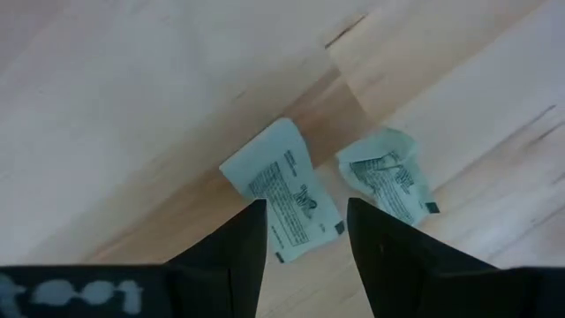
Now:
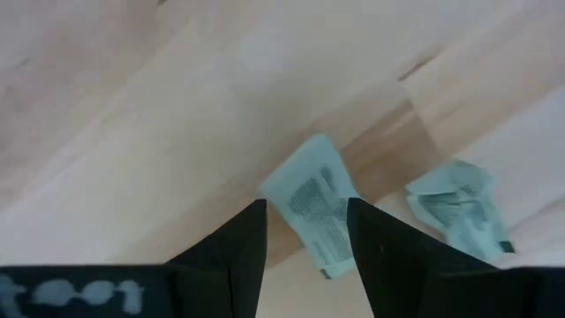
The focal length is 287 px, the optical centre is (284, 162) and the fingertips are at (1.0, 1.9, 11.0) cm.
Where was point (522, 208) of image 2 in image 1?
[444, 171]
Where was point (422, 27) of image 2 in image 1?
out of view
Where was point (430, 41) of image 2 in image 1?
[355, 7]
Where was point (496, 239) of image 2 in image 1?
[422, 201]
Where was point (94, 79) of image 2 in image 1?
out of view
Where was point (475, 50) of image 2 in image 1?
[397, 17]
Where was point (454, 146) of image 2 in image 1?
[381, 112]
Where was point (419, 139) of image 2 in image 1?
[349, 105]
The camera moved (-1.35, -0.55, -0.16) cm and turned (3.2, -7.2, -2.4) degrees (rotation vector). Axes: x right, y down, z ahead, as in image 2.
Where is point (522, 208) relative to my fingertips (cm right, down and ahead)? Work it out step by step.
Same point in image 1: (444, 171)
Lens distortion: small
Corrected for the turn = (444, 171) rotated by (-3.2, 7.2, 2.4) degrees = (495, 197)
Shift in x = 495 - 522 = -27 px
Pixels from centre = 495 - 284 = 211 px
Depth = (focal length × move right - pixels from centre × move ahead) / shift = (287 × (-1.35) - 211 × (-0.16)) / (-27) = (-387.45 - (-33.76)) / (-27) = -353.69 / (-27) = 13.1 cm
Right of the camera ≈ 11.0 cm
Down from the camera ≈ 2.2 cm
From the fingertips = (right, down, depth) - fingertips = (11.0, 2.2, 13.1) - (1.0, 1.9, 11.0) = (10.0, 0.3, 2.1) cm
Between the fingers? no
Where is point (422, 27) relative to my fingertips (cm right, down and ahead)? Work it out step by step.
Same point in image 1: out of view, so can't triangulate
Depth ≈ 10.9 cm
Right of the camera = (x - centre x) × depth / focal length = (422 - 284) × 10.9 / 287 = 5.2 cm
Down from the camera = (y - centre y) × depth / focal length = (27 - 162) × 10.9 / 287 = -5.1 cm
From the fingertips = (right, down, depth) - fingertips = (5.2, -5.1, 10.9) - (1.0, 1.9, 11.0) = (4.2, -7.0, -0.1) cm
Between the fingers? no
